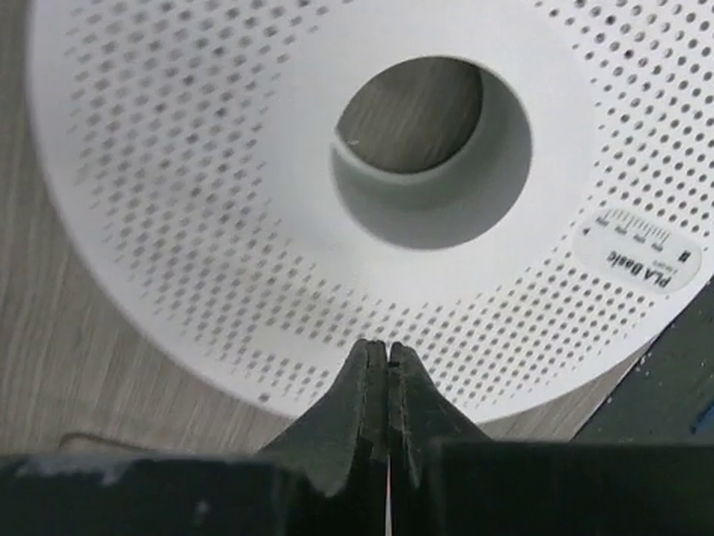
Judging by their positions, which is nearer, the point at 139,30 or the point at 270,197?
the point at 139,30

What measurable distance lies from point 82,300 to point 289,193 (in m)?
0.136

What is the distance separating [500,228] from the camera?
6.70 inches

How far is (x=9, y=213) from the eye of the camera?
0.231 metres

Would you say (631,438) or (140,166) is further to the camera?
(631,438)

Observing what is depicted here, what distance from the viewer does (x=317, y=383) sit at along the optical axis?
0.634 ft

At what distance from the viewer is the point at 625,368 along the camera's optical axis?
0.934 ft

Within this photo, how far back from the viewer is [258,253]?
169 mm

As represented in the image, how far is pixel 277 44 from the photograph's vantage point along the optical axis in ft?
0.468

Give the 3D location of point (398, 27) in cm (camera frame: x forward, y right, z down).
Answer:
(14.1, 1.0, -5.7)

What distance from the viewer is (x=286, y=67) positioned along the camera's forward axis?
145 millimetres

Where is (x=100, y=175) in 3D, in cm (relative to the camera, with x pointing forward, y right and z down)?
(15.5, -6.5, -2.4)

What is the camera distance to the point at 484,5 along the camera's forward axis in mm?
139

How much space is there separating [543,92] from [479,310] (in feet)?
0.224

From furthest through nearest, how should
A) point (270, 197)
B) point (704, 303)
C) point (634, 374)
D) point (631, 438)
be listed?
point (631, 438), point (634, 374), point (704, 303), point (270, 197)

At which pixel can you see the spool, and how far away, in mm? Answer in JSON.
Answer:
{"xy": [189, 219], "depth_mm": 163}

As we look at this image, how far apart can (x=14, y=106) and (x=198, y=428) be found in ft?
0.529

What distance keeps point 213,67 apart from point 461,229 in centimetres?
8.2
